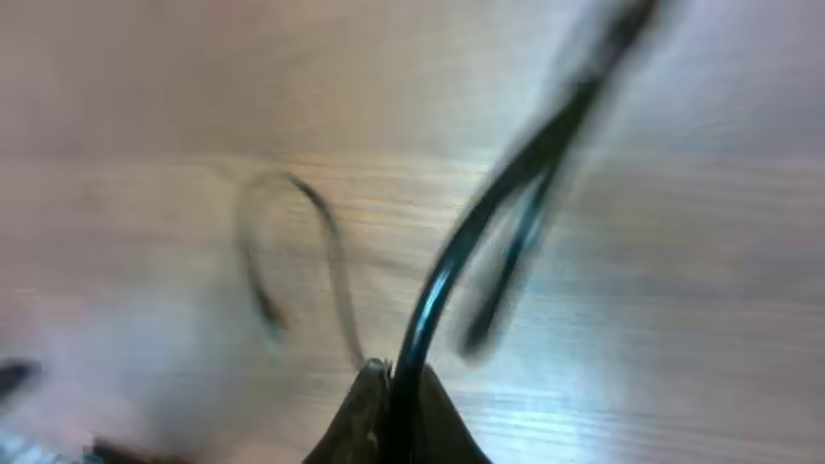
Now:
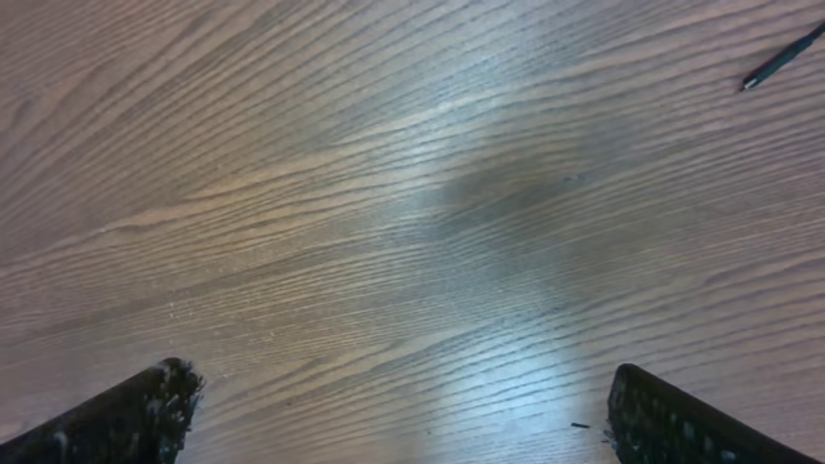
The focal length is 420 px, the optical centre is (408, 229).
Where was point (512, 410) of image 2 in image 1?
out of view
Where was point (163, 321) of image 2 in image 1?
[226, 263]
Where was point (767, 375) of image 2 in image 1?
out of view
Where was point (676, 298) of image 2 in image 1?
out of view
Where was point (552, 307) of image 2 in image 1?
[640, 415]
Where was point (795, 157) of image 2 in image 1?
out of view
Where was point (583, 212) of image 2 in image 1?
[727, 331]
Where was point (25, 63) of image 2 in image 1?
out of view
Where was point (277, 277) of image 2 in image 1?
[348, 266]
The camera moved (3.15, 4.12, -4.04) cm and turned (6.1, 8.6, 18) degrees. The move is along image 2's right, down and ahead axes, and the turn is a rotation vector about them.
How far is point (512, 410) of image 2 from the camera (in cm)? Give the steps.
Same point in image 1: out of view, so can't triangulate
Depth by eye ≈ 33.3 cm
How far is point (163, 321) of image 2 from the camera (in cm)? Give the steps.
Same point in image 1: (226, 263)
Lens distortion: small
Corrected for the turn = (226, 263) rotated by (-6.1, -8.6, -18) degrees = (171, 384)
Parallax in y = 384 - 321 = 63 px
Pixels from centre = 384 - 229 = 155 px
Depth = (focal length × move down - pixels from centre × move ahead) / parallax = (420 × 4.12 - 155 × (-4.04)) / 63 = (1730.4 - (-626.2)) / 63 = 2356.6 / 63 = 37.4 cm
